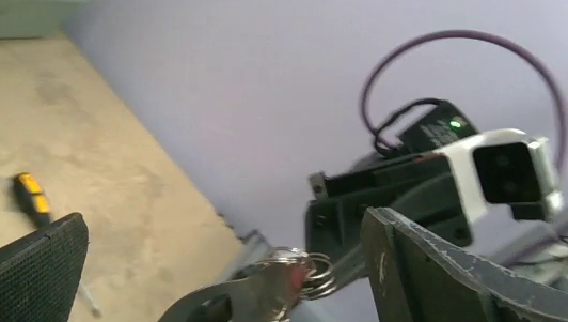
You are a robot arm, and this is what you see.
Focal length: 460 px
The camera sees point 532,86 at a depth of 73.8 centimeters.
Looking through the camera, point 51,256 is about 11.0 centimeters away.
The distance from the camera to point 186,42 exceeds that to point 123,273 by 26.1 centimeters.
Between point 28,294 and point 123,273, the distance is 54.2 centimeters.
Seen from the camera, of point 28,294 and point 288,166 the further one is point 288,166.
The camera is separated from point 121,311 by 56.4 centimeters.
The distance separating point 288,166 and point 51,256 is roughly 76.3 centimeters.
